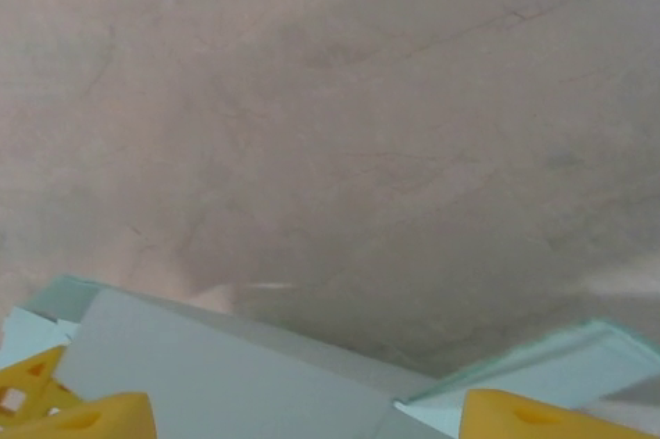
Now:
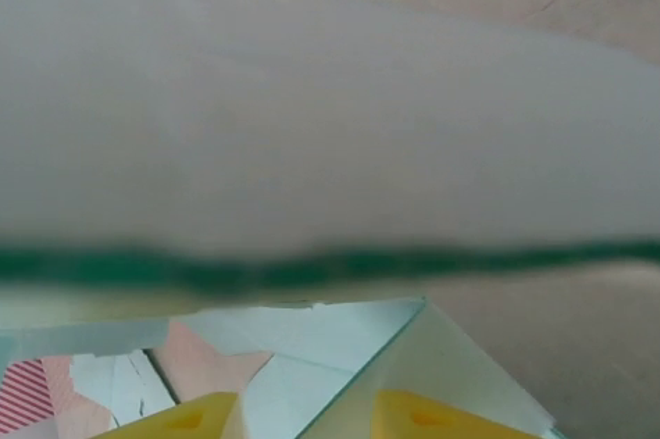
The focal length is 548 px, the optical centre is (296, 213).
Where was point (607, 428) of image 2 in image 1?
[455, 329]
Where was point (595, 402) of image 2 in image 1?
[450, 317]
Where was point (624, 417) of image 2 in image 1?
[462, 322]
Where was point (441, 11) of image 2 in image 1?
[380, 117]
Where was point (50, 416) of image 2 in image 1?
out of view
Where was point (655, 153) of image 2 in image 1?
[480, 201]
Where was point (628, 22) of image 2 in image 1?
[470, 142]
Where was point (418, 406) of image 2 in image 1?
on the gripper
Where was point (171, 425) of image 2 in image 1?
on the gripper
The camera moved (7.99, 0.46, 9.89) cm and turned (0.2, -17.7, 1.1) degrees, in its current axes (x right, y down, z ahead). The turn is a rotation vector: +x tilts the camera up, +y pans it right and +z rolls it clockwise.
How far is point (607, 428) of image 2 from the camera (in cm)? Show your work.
Same point in image 1: (455, 329)
Lens distortion: small
Corrected for the turn = (455, 329) rotated by (-0.2, 17.7, -1.1) degrees = (667, 344)
Shift in y = 344 - 428 = -84 px
Pixels from centre = 344 - 213 = 131 px
Depth = (focal length * move down - pixels from centre * move ahead) / shift = (548 * 0.46 - 131 * 9.89) / (-84) = (252.08 - 1295.59) / (-84) = -1043.51 / (-84) = 12.4 cm
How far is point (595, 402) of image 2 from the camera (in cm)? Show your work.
Same point in image 1: (450, 317)
Lens distortion: small
Corrected for the turn = (450, 317) rotated by (-0.2, 17.7, -1.1) degrees = (660, 330)
Shift in y = 330 - 402 = -72 px
Pixels from centre = 330 - 213 = 117 px
Depth = (focal length * move down - pixels from centre * move ahead) / shift = (548 * 0.46 - 117 * 9.89) / (-72) = (252.08 - 1157.13) / (-72) = -905.05 / (-72) = 12.6 cm
